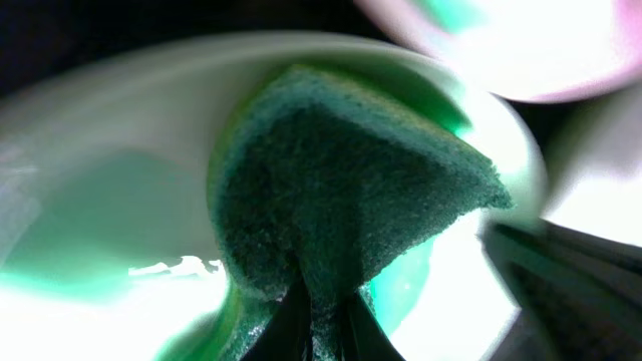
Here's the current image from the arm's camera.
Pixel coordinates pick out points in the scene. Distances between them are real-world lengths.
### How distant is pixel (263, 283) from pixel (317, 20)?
81 mm

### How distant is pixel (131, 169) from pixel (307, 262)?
60 mm

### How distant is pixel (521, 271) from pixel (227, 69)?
120 mm

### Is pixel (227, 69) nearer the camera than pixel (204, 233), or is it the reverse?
Pixel (227, 69)

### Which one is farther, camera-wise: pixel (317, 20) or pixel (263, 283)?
Pixel (263, 283)

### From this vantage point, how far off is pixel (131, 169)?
92 mm

